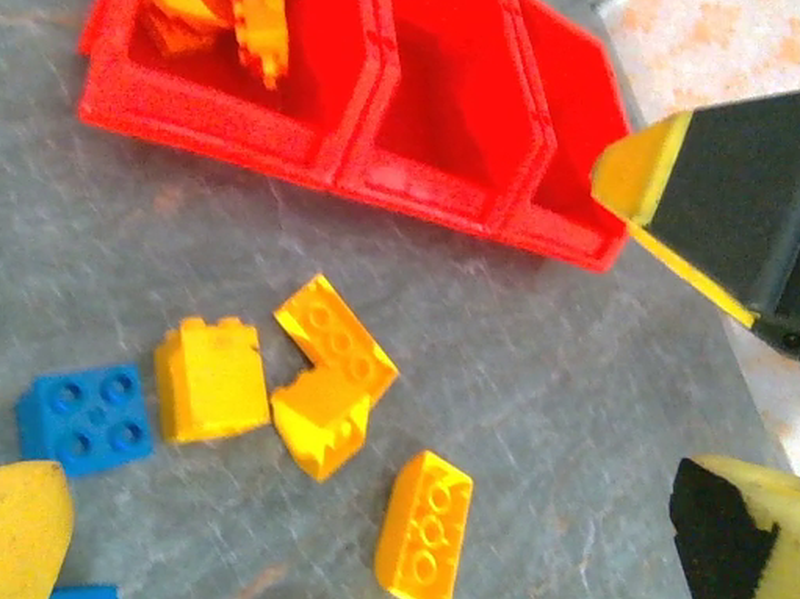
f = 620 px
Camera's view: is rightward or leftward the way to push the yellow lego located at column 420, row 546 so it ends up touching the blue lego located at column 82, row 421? leftward
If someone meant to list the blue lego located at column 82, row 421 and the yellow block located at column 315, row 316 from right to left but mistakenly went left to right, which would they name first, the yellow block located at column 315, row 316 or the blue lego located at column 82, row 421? the blue lego
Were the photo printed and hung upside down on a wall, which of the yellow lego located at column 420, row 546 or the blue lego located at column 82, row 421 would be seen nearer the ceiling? the yellow lego
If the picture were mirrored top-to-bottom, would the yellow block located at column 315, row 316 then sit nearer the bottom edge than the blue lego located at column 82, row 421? yes
